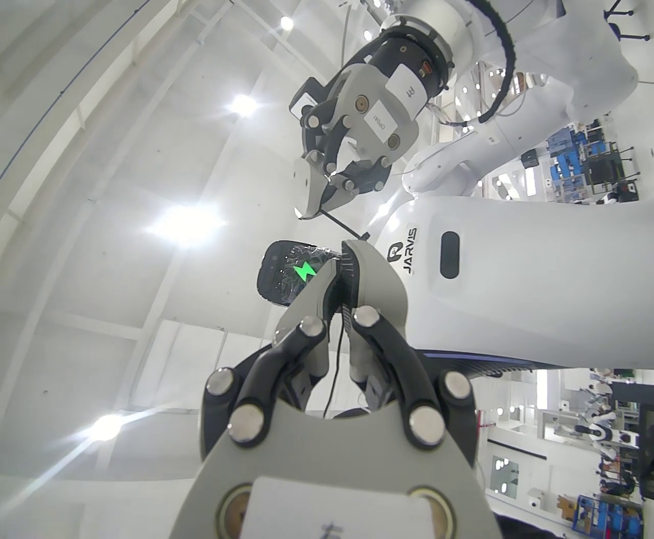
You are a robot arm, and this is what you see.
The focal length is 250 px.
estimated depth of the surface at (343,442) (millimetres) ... 60
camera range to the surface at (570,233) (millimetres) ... 293
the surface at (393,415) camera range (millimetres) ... 64
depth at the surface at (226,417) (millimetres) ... 65
